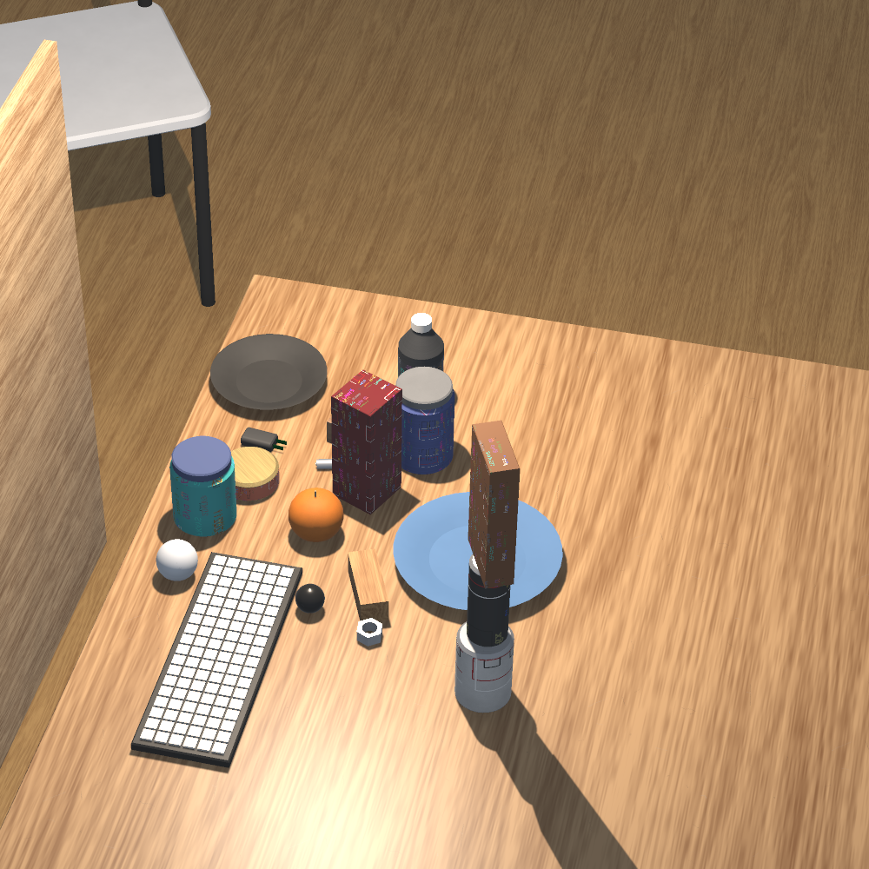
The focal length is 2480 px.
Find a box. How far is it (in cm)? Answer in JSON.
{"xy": [493, 503], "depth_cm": 294.5}
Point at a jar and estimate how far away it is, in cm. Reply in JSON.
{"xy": [427, 420], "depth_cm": 347.3}
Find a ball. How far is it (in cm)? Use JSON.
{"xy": [176, 560], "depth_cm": 334.5}
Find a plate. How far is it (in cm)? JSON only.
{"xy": [447, 552], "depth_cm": 342.8}
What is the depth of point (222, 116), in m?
5.369
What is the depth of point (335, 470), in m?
3.478
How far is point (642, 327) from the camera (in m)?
4.859
